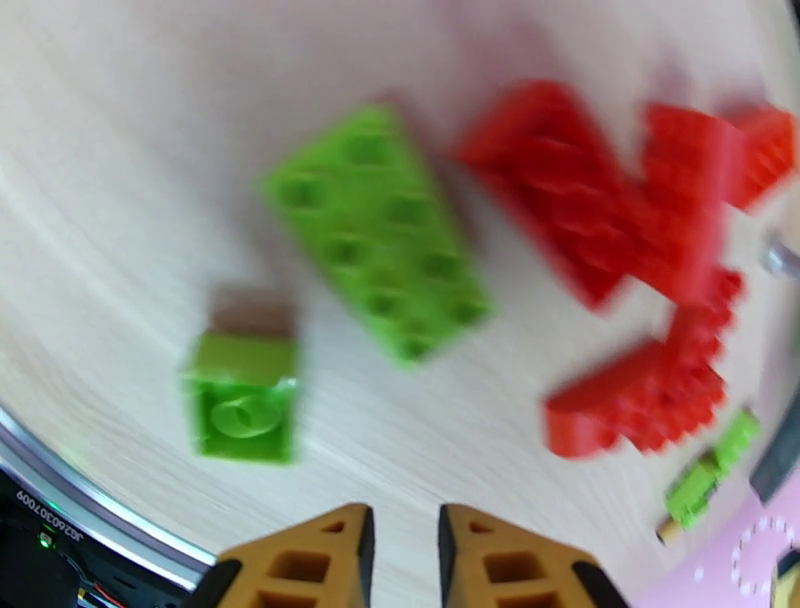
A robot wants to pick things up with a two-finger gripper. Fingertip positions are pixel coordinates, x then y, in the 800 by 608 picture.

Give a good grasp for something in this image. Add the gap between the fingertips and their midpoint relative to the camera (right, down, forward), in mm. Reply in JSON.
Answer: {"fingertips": [[282, 91], [433, 357]], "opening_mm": 89, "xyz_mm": [-10, -19, 109]}

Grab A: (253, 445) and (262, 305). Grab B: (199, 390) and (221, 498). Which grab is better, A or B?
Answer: A

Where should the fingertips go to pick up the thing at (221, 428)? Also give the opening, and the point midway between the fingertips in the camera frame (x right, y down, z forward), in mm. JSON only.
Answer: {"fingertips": [[164, 376], [330, 387]], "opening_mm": 52, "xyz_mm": [-47, 21, 118]}

